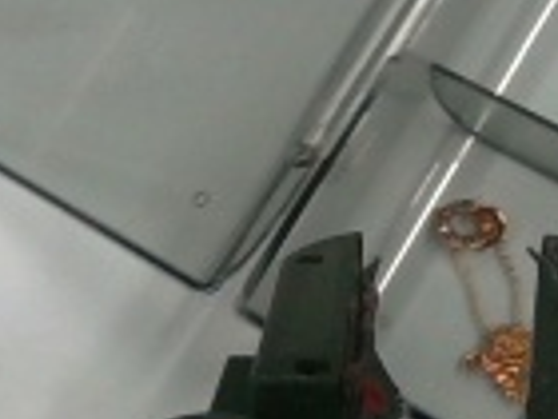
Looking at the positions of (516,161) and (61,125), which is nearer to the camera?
(516,161)

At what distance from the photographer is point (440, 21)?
0.192 m

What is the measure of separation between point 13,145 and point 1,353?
0.164 ft

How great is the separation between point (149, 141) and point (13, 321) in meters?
0.052

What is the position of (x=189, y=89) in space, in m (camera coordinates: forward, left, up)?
(0.212, 0.020, 0.028)

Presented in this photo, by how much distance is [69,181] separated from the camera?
212mm

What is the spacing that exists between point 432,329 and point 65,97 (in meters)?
0.105

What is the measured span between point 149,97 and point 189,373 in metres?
0.067

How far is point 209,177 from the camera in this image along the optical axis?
20.5 cm

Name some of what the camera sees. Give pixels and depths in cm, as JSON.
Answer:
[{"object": "lid", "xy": [129, 25], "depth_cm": 22.0}]

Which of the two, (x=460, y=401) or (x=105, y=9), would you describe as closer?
(x=460, y=401)

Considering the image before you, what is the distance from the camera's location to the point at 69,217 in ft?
0.687

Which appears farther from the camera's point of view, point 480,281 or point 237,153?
point 237,153

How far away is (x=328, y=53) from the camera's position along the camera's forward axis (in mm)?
207

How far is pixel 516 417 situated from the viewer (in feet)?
0.566

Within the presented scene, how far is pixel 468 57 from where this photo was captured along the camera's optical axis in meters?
0.195

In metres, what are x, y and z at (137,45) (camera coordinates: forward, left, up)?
(0.218, 0.033, 0.039)

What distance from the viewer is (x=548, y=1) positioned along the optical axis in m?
0.196
